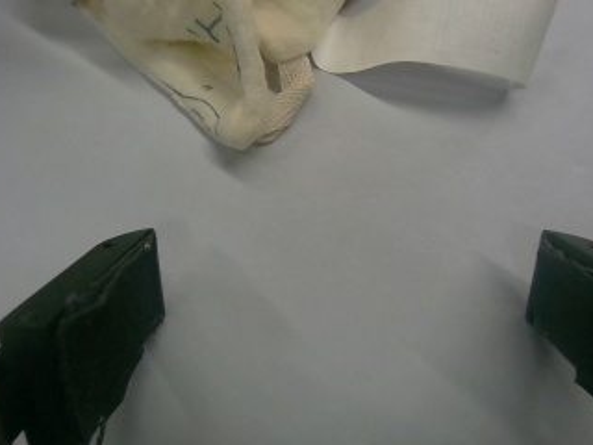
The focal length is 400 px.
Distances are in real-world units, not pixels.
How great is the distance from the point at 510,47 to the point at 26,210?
5.86 inches

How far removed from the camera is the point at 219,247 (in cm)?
10.9

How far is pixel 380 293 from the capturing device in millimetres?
102

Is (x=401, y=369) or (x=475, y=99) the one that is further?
(x=475, y=99)

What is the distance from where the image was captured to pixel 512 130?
4.91 inches

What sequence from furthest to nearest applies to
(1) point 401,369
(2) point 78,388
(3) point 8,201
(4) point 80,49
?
1. (4) point 80,49
2. (3) point 8,201
3. (1) point 401,369
4. (2) point 78,388

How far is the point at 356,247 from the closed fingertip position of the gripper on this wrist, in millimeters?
6

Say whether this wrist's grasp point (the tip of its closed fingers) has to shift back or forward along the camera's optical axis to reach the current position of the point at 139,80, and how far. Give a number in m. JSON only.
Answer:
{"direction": "forward", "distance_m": 0.027}

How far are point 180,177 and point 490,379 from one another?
0.322ft

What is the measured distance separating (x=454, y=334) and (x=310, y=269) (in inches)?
1.54

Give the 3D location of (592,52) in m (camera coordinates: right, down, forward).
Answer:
(0.106, -0.061, 0.140)

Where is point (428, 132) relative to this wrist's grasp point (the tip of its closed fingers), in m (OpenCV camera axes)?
(0.029, -0.035, 0.013)

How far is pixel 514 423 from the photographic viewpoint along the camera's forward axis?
0.288ft

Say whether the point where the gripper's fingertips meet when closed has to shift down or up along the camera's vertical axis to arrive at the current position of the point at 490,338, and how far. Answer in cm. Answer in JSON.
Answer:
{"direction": "down", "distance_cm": 2.2}

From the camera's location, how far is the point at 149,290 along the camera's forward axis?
82 mm

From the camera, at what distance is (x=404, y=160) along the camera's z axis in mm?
121

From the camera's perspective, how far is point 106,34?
144mm

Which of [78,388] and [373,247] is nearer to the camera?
[78,388]

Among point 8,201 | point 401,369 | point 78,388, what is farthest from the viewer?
point 8,201

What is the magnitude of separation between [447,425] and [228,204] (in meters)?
0.08

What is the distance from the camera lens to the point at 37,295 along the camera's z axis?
0.204ft

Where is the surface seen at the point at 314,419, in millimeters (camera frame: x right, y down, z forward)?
(4, 44, 90)

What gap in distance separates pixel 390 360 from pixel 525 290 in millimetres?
41

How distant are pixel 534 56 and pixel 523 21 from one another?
13mm

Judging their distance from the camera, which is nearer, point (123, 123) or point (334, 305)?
point (334, 305)

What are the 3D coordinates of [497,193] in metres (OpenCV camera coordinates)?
(0.058, -0.008, 0.115)

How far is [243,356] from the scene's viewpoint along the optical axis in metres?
0.10
